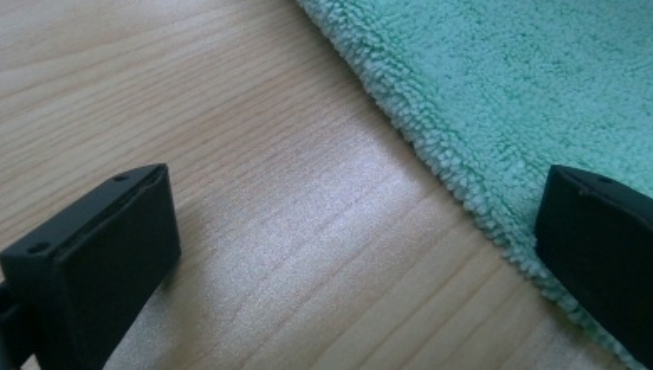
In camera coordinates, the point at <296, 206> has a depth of 10.1 centimeters.
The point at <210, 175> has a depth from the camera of 10.4 centimeters.
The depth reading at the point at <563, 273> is 7.7 centimeters.
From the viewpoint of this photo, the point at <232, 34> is 12.5 centimeters away.
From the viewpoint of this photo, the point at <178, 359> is 8.6 centimeters away.
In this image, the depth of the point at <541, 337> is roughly 8.9 centimeters.
